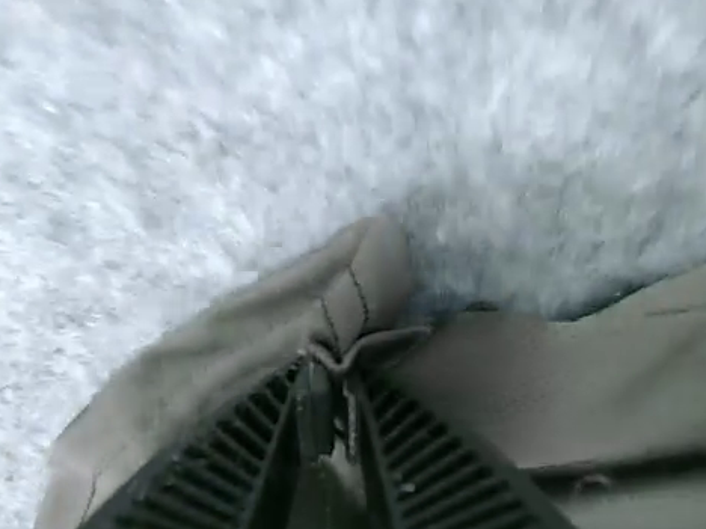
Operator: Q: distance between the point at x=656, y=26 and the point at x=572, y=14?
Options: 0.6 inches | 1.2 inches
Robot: 0.6 inches
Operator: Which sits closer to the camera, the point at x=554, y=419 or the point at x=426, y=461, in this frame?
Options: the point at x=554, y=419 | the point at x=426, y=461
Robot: the point at x=426, y=461
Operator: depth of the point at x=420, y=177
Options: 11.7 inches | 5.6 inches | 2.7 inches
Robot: 5.6 inches
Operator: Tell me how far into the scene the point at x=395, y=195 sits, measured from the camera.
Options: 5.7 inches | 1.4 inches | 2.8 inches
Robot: 5.7 inches
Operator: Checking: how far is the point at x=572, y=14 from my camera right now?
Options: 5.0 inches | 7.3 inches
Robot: 5.0 inches
